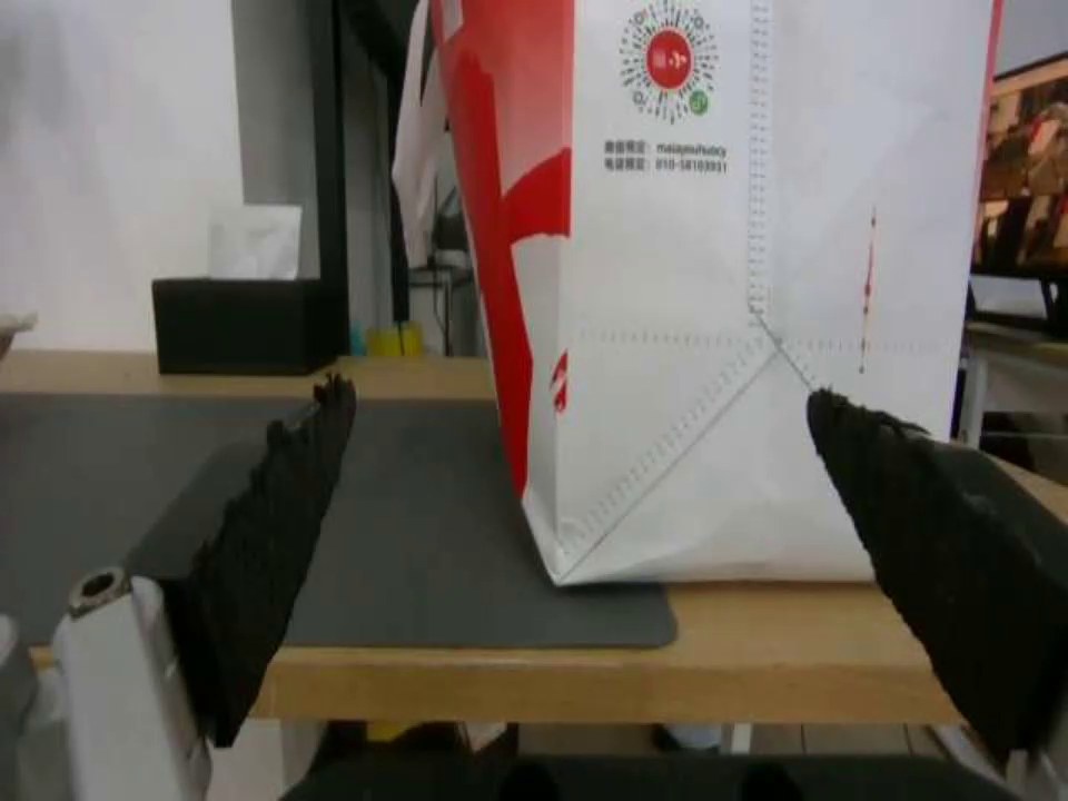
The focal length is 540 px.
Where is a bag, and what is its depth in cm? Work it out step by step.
Location: (722, 279)
Opposite edges: (480, 292), (966, 292)
Apparent size = 966 - 480 = 486 px
Actual size ~ 24.9 cm
Depth = focal length * actual size / apparent size = 540 * 24.9 / 486 = 27.7 cm
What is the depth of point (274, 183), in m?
0.90
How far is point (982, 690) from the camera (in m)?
0.08
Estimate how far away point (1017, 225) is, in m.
1.08
